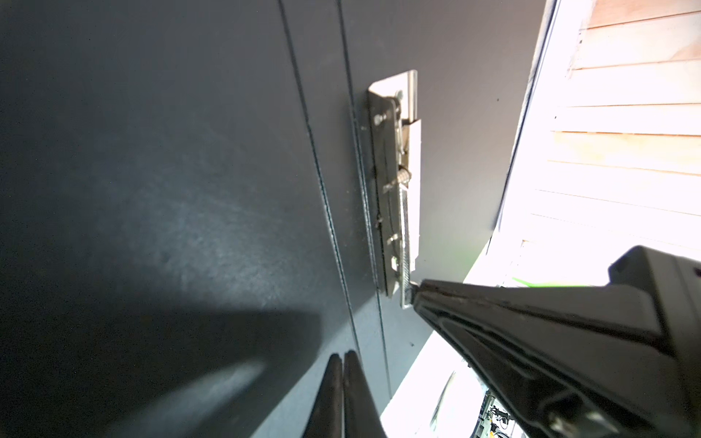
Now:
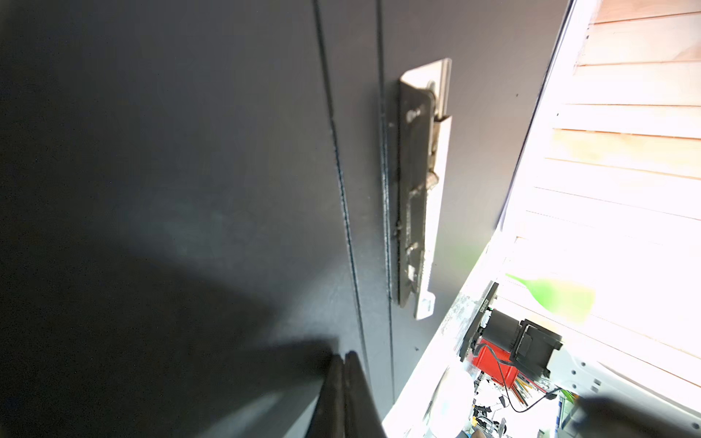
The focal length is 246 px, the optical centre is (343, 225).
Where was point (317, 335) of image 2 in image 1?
[305, 311]
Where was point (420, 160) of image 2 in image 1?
[390, 157]
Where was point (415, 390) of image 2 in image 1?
[417, 391]
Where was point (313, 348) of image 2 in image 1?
[303, 326]
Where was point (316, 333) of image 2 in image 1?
[305, 313]
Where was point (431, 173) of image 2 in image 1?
[402, 169]
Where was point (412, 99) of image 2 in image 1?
[379, 106]
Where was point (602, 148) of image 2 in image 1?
[604, 149]
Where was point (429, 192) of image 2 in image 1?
[403, 186]
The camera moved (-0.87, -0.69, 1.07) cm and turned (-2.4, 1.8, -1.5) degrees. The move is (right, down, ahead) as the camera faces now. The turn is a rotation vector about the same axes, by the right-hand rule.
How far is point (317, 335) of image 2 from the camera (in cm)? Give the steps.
In image 1: (305, 311)
Lens distortion: small, but non-square pixels can throw off triangulation
Depth ≈ 7.9 cm
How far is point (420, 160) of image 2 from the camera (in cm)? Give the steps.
In image 1: (390, 157)
Lens distortion: small
Corrected for the turn = (390, 157) rotated by (2.4, -1.8, 1.5) degrees = (384, 147)
Parallax in x = 384 − 420 = -36 px
Pixels from centre = 384 − 343 = 41 px
Depth = (focal length × move right − pixels from centre × move ahead) ÷ parallax = (246 × (-0.87) − 41 × 1.07) ÷ (-36) = (-214.02 − 43.87) ÷ (-36) = -257.89 ÷ (-36) = 7.2 cm
